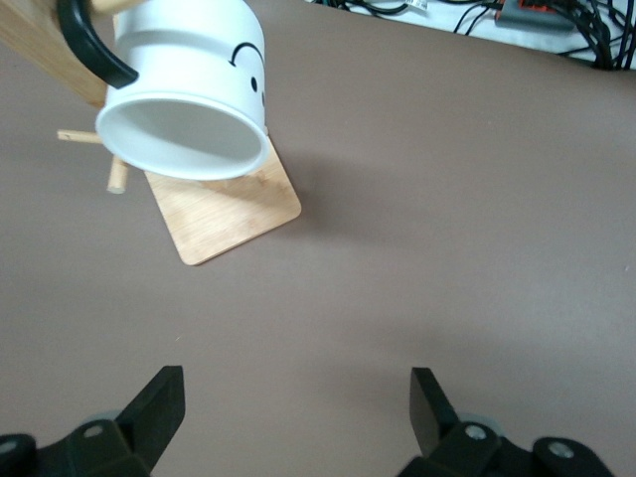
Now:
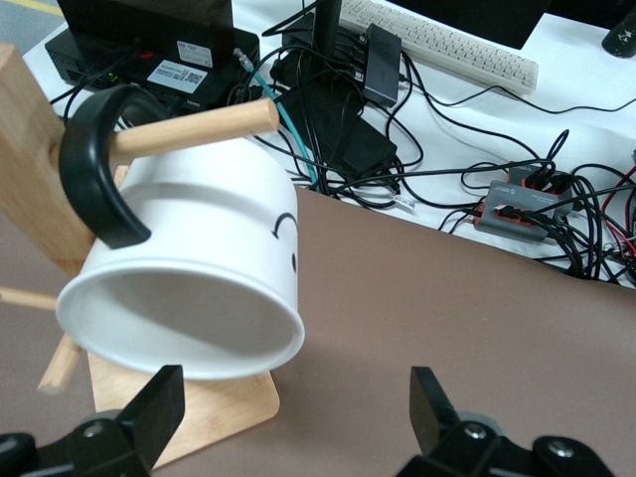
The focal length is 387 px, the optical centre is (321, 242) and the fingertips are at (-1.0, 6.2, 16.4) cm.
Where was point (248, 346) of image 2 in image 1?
[235, 154]
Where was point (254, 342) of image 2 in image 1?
[237, 151]
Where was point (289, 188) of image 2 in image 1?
[248, 19]
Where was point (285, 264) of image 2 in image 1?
[244, 87]
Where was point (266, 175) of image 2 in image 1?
[222, 12]
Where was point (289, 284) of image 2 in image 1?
[250, 103]
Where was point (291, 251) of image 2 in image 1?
[250, 76]
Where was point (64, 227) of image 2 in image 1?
[85, 77]
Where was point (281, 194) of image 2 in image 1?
[238, 27]
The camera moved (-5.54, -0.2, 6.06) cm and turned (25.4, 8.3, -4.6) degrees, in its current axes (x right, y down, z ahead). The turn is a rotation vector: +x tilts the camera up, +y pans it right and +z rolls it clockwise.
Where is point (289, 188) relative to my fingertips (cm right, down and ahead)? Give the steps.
In image 1: (248, 19)
Lens distortion: small
Without the rotation = (248, 19) rotated by (-25.4, -8.3, 4.6) degrees = (212, 201)
Parallax in x = 212 - 289 = -77 px
Pixels from centre = 212 - 321 = -109 px
Depth = (focal length * move right - pixels from centre * move ahead) / parallax = (387 * (-5.54) - (-109) * 6.06) / (-77) = (-2143.98 - (-660.54)) / (-77) = -1483.44 / (-77) = 19.3 cm
Right of the camera = (x - centre x) * depth / focal length = (289 - 321) * 19.3 / 387 = -1.6 cm
Down from the camera = (y - centre y) * depth / focal length = (188 - 242) * 19.3 / 387 = -2.7 cm
Offset = (right, down, depth) - fingertips = (-1.6, -2.7, 19.3) - (-1.0, 6.2, 16.4) = (-0.6, -8.9, 2.9) cm
If I closed now, would that point be between the fingertips? no
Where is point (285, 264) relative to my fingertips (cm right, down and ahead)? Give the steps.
In image 1: (244, 87)
Lens distortion: small
Without the rotation = (244, 87) rotated by (-25.4, -8.3, 4.6) degrees = (197, 256)
Parallax in x = 197 - 285 = -88 px
Pixels from centre = 197 - 321 = -124 px
Depth = (focal length * move right - pixels from centre * move ahead) / parallax = (387 * (-5.54) - (-124) * 6.06) / (-88) = (-2143.98 - (-751.44)) / (-88) = -1392.54 / (-88) = 15.8 cm
Right of the camera = (x - centre x) * depth / focal length = (285 - 321) * 15.8 / 387 = -1.5 cm
Down from the camera = (y - centre y) * depth / focal length = (264 - 242) * 15.8 / 387 = 0.9 cm
Offset = (right, down, depth) - fingertips = (-1.5, 0.9, 15.8) - (-1.0, 6.2, 16.4) = (-0.5, -5.3, -0.6) cm
If I closed now, would that point be between the fingertips? no
